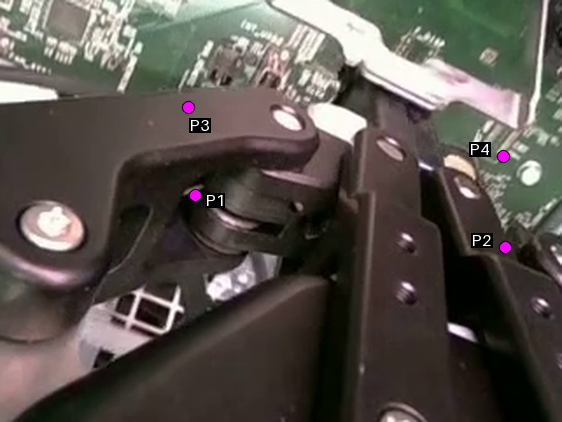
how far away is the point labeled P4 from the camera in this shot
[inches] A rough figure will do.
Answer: 9 in from the camera.
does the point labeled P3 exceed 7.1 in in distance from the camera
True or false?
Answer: False
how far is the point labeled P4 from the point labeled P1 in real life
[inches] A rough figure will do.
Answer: Estimated: 5 in.
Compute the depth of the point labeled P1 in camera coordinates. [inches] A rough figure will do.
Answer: Looks like 4 in.
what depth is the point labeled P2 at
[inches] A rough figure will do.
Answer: Roughly 4 in from the viewpoint.
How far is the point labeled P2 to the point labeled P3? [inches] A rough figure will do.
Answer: roughly 2 in
